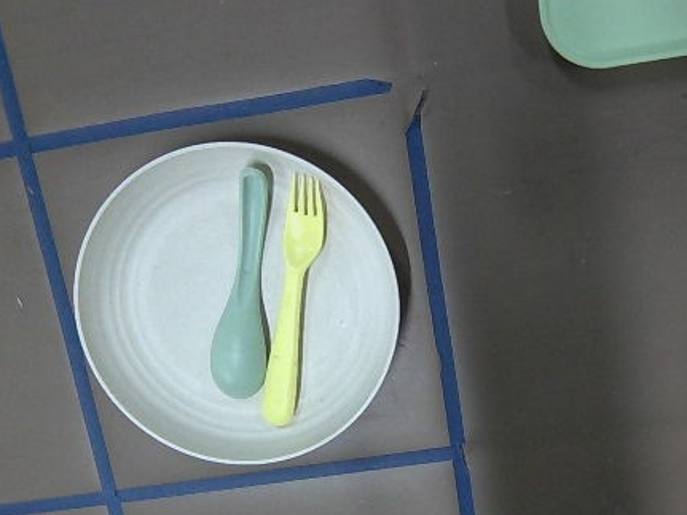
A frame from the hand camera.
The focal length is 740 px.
depth to the plate at [152, 305]:
19.3 inches.
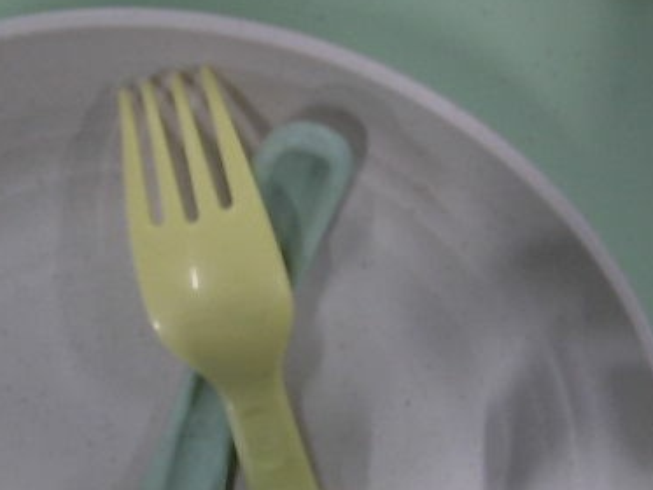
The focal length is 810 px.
depth to the fork at [216, 289]:
5.4 inches.
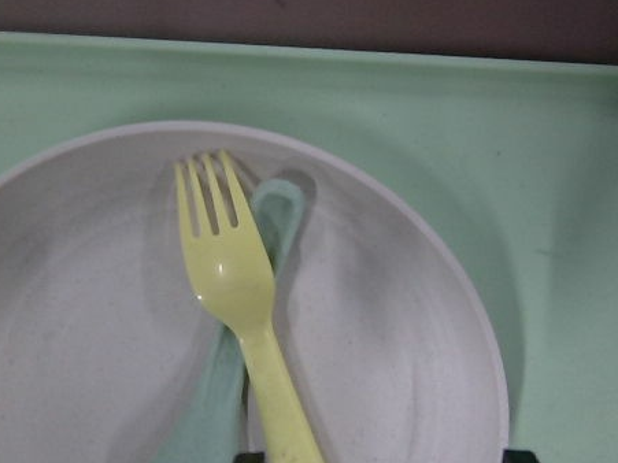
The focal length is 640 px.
depth to the plate at [33, 381]:
8.8 inches.
